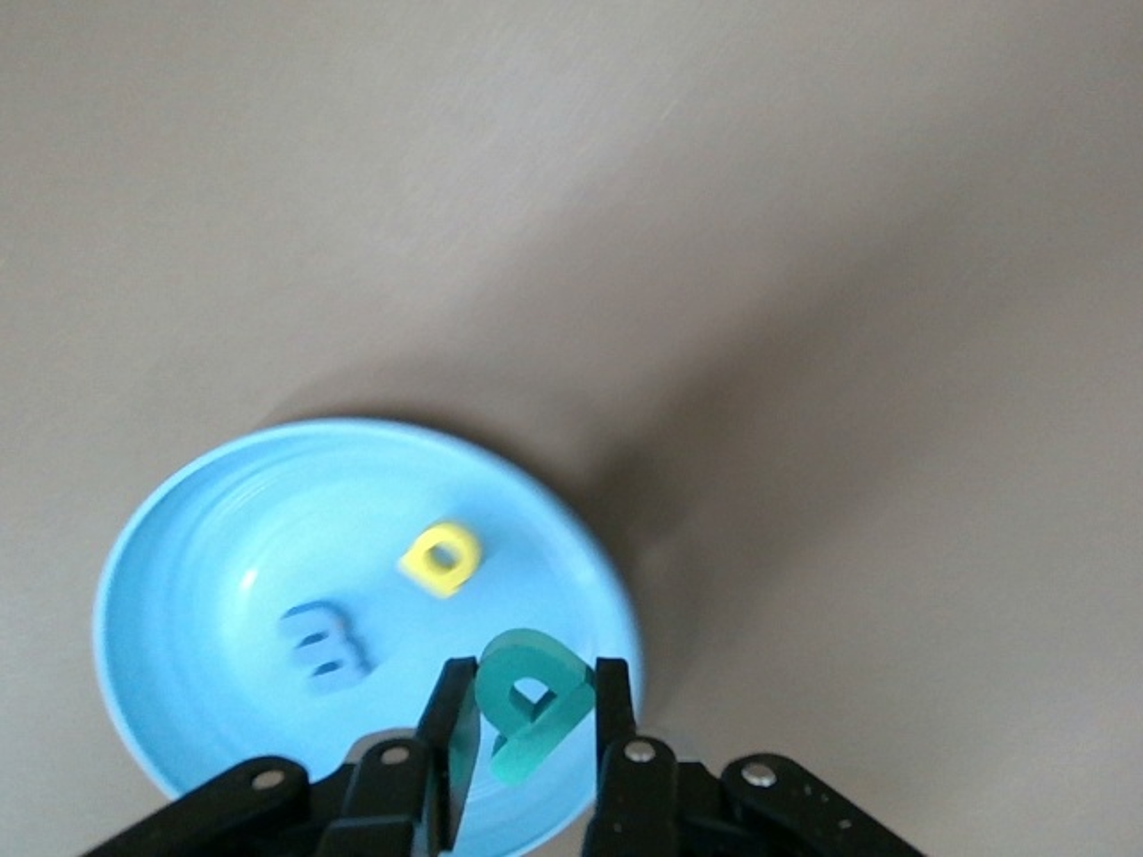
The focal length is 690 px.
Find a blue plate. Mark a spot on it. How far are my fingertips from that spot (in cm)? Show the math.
Where the fingertips would meet: at (533, 698), depth ≈ 16.4 cm
Blue plate: at (295, 516), depth ≈ 25.5 cm
Ahead = object depth - fingertip depth = 25.5 - 16.4 = 9.1 cm
Right of the fingertips ≈ -9.3 cm
Down from the fingertips ≈ -3.3 cm
Total distance = sqrt(ahead^2 + right^2 + down^2) = sqrt(9.1^2 + (-9.3)^2 + (-3.3)^2) = 13.4 cm
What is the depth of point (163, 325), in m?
0.242
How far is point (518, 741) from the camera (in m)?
0.151
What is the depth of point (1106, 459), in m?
0.249
